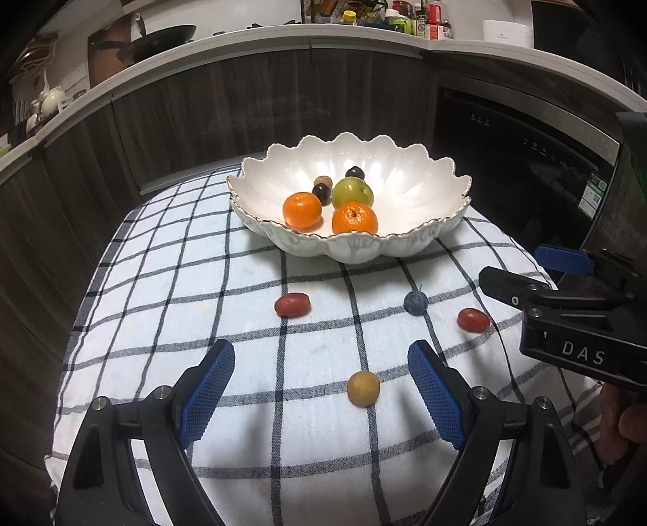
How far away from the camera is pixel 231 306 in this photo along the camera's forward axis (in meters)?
0.214

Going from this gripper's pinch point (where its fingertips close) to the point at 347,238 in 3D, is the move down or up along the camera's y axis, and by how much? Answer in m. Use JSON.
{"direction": "up", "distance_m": 0.060}

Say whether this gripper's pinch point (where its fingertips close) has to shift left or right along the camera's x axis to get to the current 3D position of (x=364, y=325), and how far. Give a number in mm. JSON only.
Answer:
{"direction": "right", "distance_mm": 35}

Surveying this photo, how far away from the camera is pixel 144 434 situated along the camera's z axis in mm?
47

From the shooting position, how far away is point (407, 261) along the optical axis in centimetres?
24.3

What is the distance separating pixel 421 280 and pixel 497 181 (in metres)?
0.521

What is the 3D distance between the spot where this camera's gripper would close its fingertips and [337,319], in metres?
0.071

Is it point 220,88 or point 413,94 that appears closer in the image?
point 220,88

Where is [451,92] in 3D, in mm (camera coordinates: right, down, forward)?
(390, -541, 511)

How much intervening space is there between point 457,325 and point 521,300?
94 mm

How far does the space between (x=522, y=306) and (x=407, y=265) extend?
0.482 feet

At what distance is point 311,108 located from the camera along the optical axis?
1.960 feet

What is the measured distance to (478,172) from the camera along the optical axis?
0.552 metres

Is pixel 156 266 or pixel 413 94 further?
pixel 413 94

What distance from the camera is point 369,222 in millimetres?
231

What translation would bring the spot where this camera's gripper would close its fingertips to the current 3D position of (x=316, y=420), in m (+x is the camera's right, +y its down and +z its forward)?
(-0.003, 0.059, 0.011)

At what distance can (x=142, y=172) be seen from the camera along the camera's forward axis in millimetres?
578

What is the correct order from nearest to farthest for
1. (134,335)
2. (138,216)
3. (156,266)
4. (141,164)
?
(134,335) → (156,266) → (138,216) → (141,164)

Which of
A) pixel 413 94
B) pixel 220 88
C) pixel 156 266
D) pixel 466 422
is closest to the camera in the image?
pixel 466 422

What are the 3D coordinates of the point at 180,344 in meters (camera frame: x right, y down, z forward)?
(-0.121, 0.059, 0.185)

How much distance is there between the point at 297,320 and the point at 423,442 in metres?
0.136

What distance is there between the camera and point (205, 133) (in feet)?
1.868

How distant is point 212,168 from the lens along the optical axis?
25.70 inches

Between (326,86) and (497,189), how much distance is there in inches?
21.50

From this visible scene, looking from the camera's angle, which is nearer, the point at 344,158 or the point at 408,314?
the point at 408,314

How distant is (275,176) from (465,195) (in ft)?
0.826

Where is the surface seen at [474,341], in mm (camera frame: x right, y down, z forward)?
(127, 54, 171)
